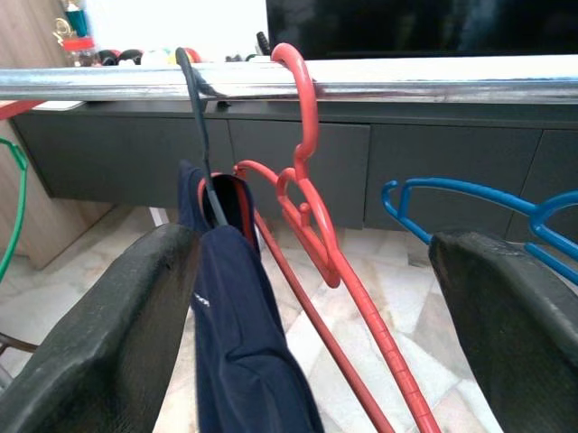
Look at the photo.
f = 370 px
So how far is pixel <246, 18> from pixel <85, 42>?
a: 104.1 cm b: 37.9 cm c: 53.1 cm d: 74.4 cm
c
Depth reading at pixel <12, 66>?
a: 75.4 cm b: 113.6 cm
b
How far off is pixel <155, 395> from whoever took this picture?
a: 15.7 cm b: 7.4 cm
b
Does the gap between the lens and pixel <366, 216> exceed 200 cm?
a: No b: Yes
a
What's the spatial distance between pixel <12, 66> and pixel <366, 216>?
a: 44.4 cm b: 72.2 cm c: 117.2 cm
c
